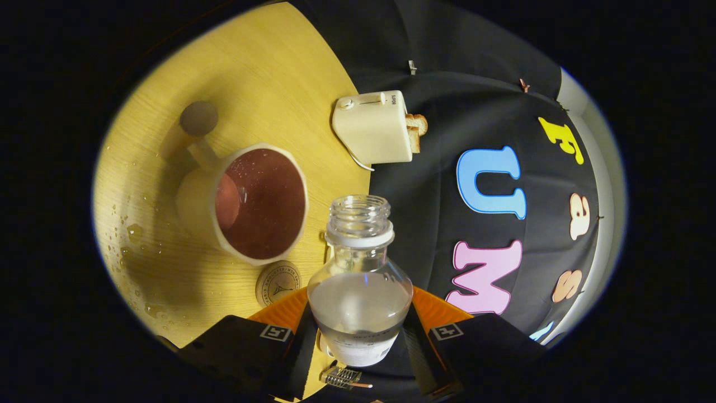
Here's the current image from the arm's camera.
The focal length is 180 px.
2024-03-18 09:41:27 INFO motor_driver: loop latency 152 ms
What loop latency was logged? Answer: 152 ms
How far back from the lens is point (245, 121)? Give it in cm. Answer: 17.5 centimetres.
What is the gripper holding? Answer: It is holding a clear, open bottle with some clear liquid in it.
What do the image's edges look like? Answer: Black, with a round fisheye view.
30 centimetres: is the coaster at (278, 283) farther than that from the camera? Reply YES or NO. Answer: NO.
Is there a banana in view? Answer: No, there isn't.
Camera distance of point (471, 98)? Give it in cm. Answer: 62.3 centimetres.
